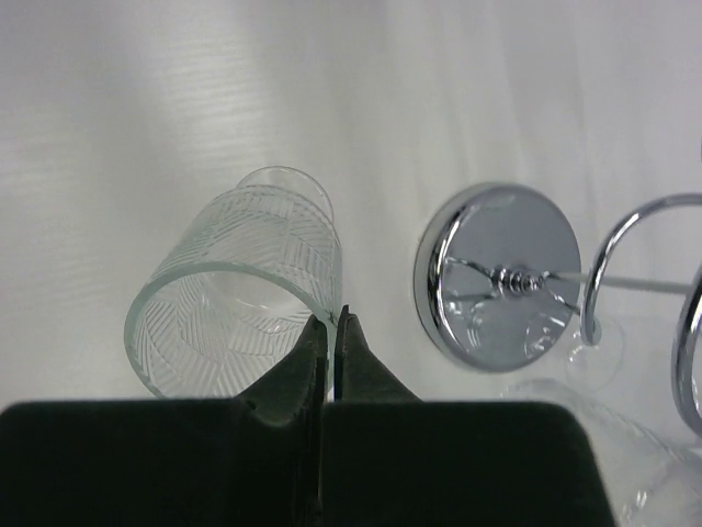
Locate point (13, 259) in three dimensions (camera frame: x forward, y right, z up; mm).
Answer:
(231, -185, 3)

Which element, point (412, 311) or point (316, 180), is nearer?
point (316, 180)

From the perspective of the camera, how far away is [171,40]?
248mm

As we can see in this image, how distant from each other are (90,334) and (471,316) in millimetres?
247

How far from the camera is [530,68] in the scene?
33.8 centimetres

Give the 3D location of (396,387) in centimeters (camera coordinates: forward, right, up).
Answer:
(8.5, 0.8, -2.4)

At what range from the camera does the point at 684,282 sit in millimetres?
426

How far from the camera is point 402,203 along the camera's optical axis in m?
0.309

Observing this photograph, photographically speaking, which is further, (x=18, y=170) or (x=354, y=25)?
(x=354, y=25)

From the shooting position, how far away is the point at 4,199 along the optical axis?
0.746 feet

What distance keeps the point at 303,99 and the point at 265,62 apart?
3.1 cm

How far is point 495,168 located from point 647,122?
176 millimetres

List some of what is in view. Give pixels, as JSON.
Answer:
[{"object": "wine glass", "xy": [236, 286]}]

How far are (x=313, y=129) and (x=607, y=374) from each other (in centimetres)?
34.5

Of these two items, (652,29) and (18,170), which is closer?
(18,170)

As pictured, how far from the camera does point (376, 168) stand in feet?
0.984

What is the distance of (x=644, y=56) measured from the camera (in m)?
0.380

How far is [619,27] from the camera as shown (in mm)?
366
